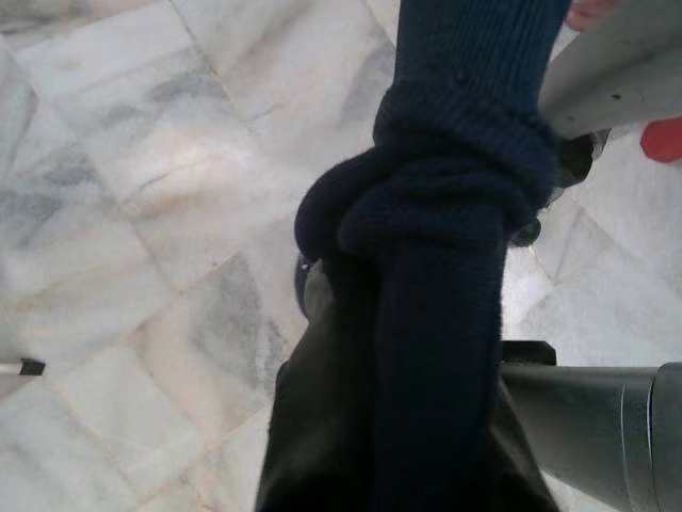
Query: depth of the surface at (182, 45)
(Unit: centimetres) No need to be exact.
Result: 81 centimetres
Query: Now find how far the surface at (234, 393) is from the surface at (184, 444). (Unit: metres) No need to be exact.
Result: 0.12 metres
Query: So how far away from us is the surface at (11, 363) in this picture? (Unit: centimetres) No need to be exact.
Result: 70 centimetres
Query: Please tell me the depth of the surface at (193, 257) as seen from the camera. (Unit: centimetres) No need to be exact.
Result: 76 centimetres
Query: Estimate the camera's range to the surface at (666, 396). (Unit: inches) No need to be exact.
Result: 9 inches
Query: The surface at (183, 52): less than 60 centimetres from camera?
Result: no
